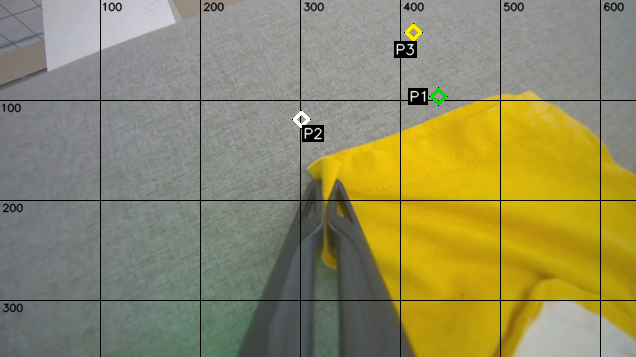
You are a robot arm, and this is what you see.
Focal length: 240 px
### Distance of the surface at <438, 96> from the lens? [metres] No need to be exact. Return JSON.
{"estimate_m": 0.11}

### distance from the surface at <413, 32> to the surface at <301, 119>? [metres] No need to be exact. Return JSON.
{"estimate_m": 0.08}

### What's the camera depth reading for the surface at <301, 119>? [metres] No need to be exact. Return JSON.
{"estimate_m": 0.11}

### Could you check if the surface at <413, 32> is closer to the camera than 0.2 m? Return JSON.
{"estimate": true}

